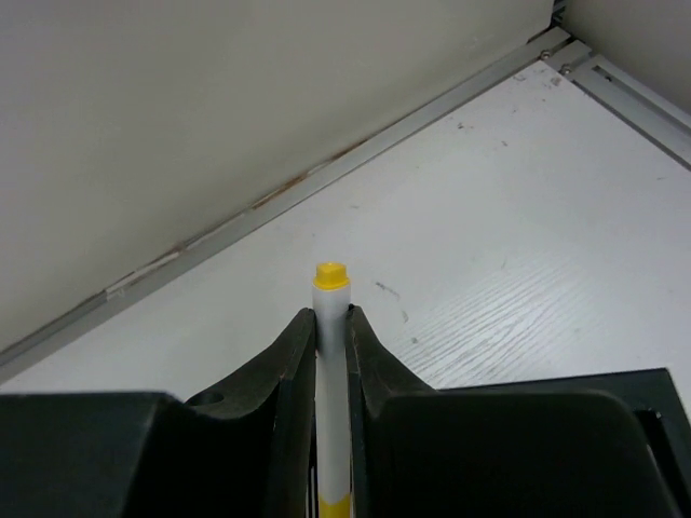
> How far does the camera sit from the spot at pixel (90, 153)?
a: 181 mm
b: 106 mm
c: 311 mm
c
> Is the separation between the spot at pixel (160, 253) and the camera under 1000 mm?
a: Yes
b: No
a
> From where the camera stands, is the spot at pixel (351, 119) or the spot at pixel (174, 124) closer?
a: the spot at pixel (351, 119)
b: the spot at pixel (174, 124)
b
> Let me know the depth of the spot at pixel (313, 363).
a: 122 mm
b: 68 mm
a
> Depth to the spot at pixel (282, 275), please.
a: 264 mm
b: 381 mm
b
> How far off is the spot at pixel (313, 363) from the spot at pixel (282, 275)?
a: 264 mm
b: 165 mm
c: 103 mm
a
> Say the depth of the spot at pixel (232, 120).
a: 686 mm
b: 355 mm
b
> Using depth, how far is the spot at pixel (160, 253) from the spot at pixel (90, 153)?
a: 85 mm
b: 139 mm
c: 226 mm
b
